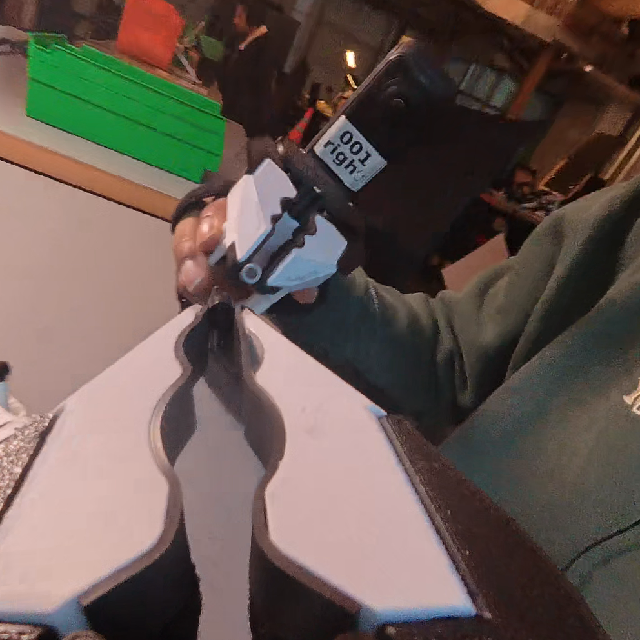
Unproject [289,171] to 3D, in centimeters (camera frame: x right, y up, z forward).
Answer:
(-2.1, 8.2, 30.5)

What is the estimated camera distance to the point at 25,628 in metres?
0.053

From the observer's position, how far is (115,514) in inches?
2.75

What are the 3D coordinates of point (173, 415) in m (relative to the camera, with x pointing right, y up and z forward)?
(-0.028, -0.019, 0.094)

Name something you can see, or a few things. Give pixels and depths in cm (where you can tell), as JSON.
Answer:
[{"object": "small dark pin", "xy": [219, 335]}, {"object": "tube", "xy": [252, 271], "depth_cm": 21.4}]

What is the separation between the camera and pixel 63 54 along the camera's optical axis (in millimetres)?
684

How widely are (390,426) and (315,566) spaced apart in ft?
0.113

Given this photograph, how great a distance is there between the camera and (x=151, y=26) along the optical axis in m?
2.854

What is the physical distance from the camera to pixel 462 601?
66 millimetres

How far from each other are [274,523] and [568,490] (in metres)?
0.263

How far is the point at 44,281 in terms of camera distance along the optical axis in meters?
0.418

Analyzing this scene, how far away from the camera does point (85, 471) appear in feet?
0.250

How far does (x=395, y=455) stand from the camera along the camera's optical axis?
8.9 centimetres
